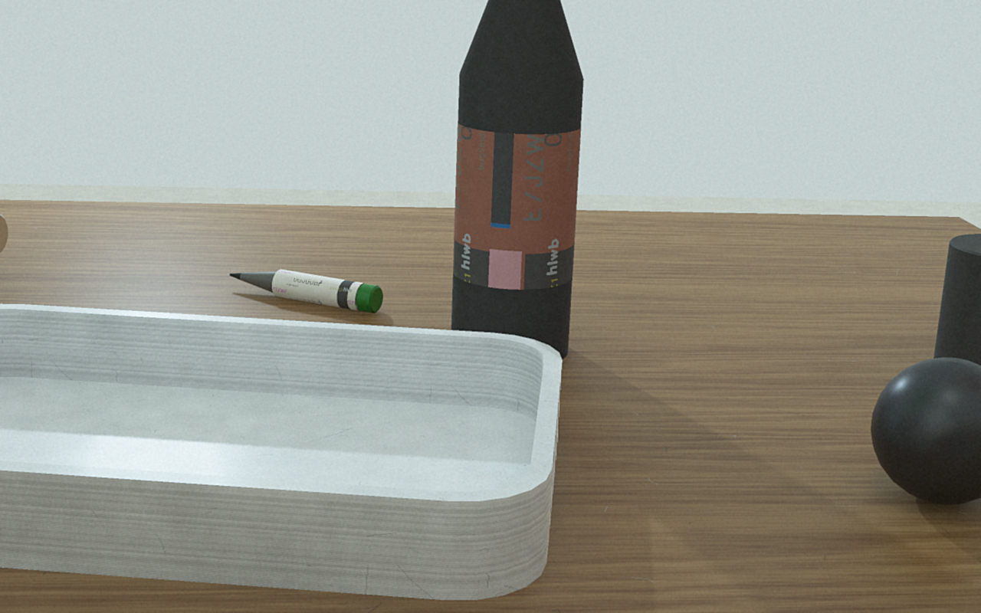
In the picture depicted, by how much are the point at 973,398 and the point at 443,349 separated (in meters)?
0.222

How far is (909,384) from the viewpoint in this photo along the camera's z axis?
53.1 centimetres

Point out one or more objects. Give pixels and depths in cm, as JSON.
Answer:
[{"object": "marker", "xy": [317, 289], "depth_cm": 76.4}]

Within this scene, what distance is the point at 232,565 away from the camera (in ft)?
1.504

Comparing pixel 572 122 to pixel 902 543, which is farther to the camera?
pixel 572 122

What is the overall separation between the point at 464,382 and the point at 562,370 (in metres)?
0.079

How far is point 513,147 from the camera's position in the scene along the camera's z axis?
65.0cm

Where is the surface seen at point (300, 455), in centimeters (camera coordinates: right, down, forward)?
(-7.6, 6.0, 55.9)

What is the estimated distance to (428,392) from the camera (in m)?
0.620

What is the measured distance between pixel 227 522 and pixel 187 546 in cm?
1.6

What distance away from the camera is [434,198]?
5214mm

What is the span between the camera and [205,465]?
1.790 ft

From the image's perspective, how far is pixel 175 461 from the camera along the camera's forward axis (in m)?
0.548

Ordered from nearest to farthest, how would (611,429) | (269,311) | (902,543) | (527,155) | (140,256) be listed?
1. (902,543)
2. (611,429)
3. (527,155)
4. (269,311)
5. (140,256)

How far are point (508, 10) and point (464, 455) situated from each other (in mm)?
214

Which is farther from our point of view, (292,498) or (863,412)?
(863,412)

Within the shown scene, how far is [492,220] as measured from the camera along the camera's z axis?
2.172ft

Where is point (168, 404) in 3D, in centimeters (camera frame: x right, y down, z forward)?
(-14.0, 4.3, 60.8)
